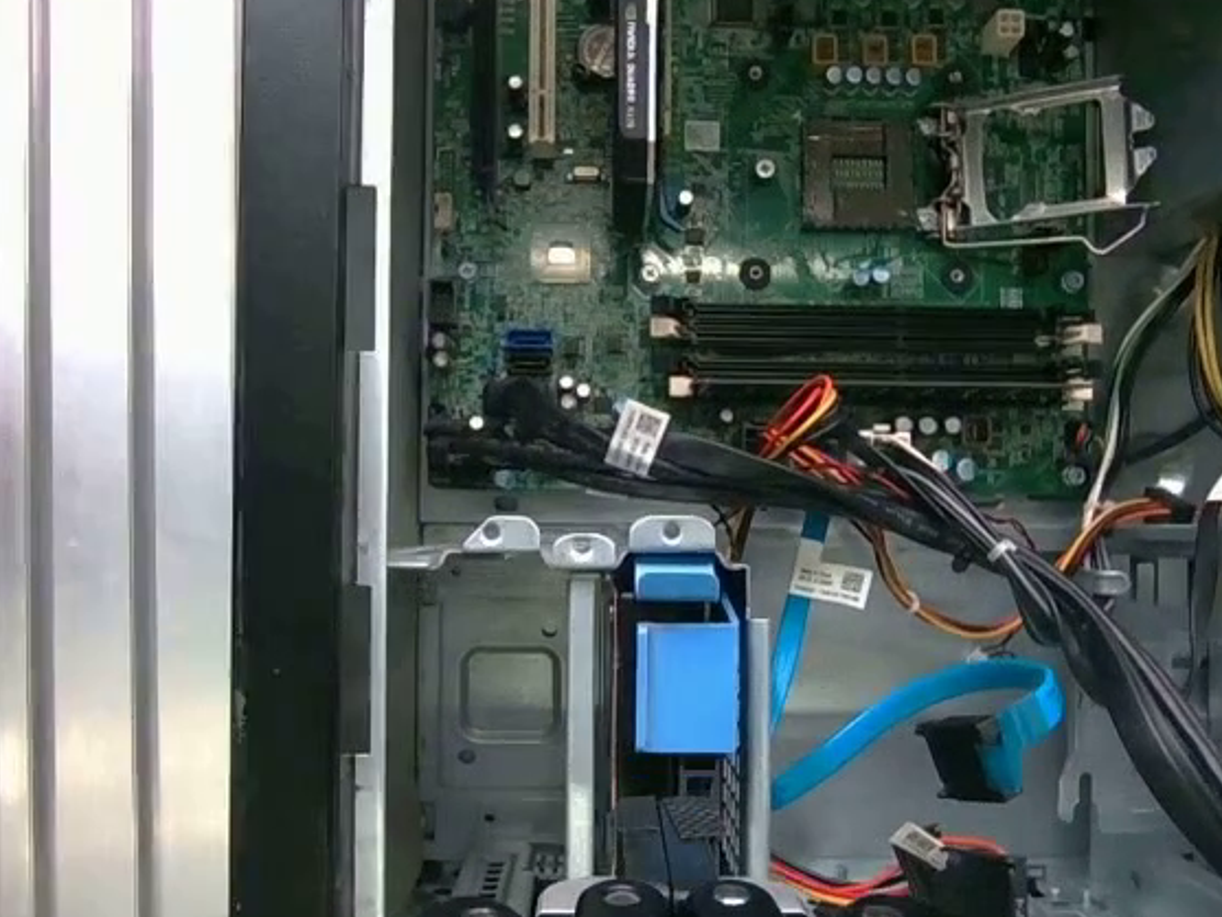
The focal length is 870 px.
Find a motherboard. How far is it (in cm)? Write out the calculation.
Pixel: (694, 165)
Opposite edges: (429, 228), (1083, 235)
Size in the image = sqrt((1083 - 429)^2 + (235 - 228)^2) = 654 px
Actual size: about 23.2 cm
Distance from the camera = focal length * actual size / size in the image = 870 * 23.2 / 654 = 30.9 cm
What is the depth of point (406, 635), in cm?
30.2
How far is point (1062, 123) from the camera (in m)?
0.320
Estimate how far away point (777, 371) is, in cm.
30.9
